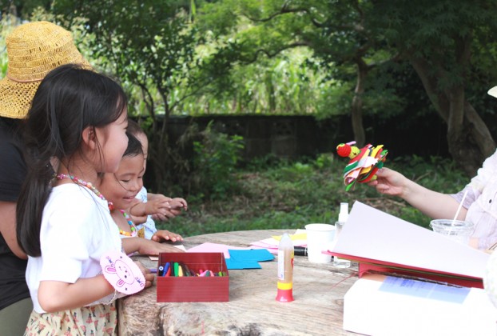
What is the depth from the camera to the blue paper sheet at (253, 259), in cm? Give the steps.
Edge pixels: (225, 259), (274, 259)
True size across the view ≈ 18.1 cm
Size in the image = 274 - 225 = 49 px
Focal length ≈ 590 px
Distance from the camera = focal length * true size / size in the image = 590 * 18.1 / 49 = 217.9 cm
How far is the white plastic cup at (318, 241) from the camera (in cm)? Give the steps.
Edge pixels: (320, 223), (320, 263)
True size across the view ≈ 14.5 cm
Size in the image = 263 - 223 = 40 px
Distance from the camera = focal length * true size / size in the image = 590 * 14.5 / 40 = 213.9 cm
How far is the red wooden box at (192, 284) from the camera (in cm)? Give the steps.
Edge pixels: (156, 277), (229, 277)
True size across the view ≈ 20.8 cm
Size in the image = 229 - 156 = 73 px
Distance from the camera = focal length * true size / size in the image = 590 * 20.8 / 73 = 168.1 cm
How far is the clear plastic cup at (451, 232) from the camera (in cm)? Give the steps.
Edge pixels: (430, 221), (471, 234)
True size across the view ≈ 14.0 cm
Size in the image = sqrt((471 - 430)^2 + (234 - 221)^2) = 43 px
Distance from the camera = focal length * true size / size in the image = 590 * 14.0 / 43 = 192.1 cm
